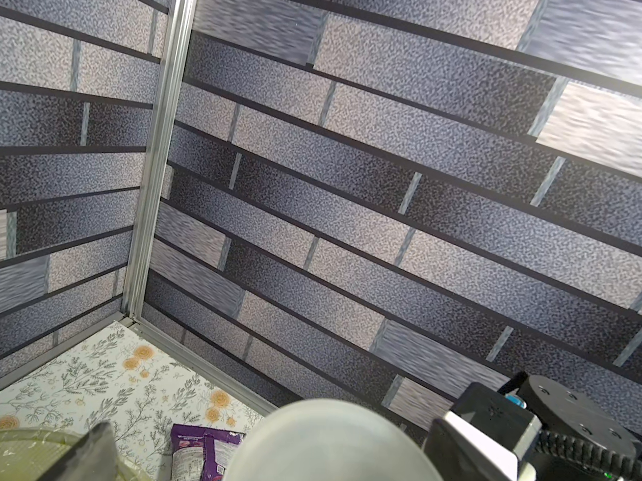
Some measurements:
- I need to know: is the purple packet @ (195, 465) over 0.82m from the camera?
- No
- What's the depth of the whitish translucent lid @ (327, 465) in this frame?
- Approximately 8.4cm
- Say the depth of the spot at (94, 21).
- Approximately 48.4cm
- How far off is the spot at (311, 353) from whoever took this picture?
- Approximately 73.5cm
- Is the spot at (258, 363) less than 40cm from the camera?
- No
